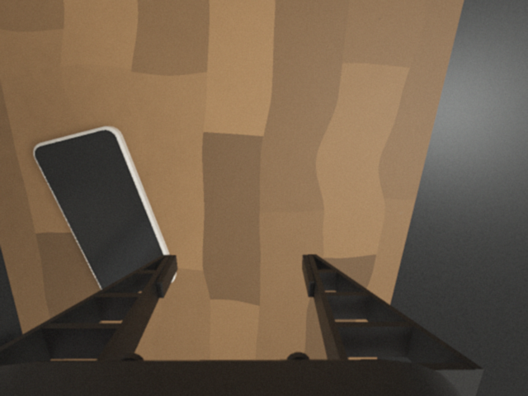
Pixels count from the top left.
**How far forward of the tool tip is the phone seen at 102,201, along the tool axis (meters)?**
0.116 meters from the fingertips.

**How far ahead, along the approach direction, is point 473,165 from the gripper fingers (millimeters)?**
I'd say 132 millimeters.

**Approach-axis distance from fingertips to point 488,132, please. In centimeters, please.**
About 13.2 centimeters along the axis.

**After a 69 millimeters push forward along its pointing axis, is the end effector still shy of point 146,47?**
Yep.

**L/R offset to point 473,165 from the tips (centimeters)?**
18.3 centimeters to the right, approximately.

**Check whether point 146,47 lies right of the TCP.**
Nope.

